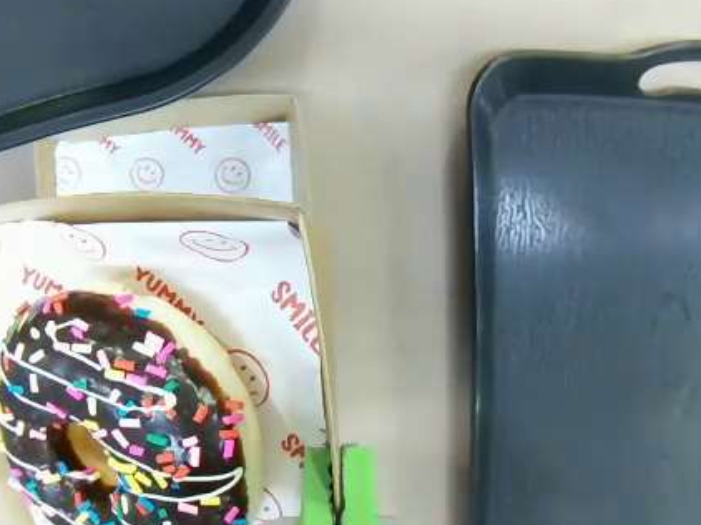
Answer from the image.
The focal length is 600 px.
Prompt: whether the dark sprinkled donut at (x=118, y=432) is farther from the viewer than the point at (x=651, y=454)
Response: No.

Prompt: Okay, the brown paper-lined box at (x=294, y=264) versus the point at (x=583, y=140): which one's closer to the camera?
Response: The brown paper-lined box at (x=294, y=264).

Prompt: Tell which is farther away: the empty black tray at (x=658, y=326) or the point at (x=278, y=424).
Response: The empty black tray at (x=658, y=326).

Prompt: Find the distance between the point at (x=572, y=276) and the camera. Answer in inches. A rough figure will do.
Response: 12 inches.

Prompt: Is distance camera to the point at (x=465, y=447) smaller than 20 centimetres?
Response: No.

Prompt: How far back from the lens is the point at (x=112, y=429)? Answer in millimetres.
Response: 148 millimetres.

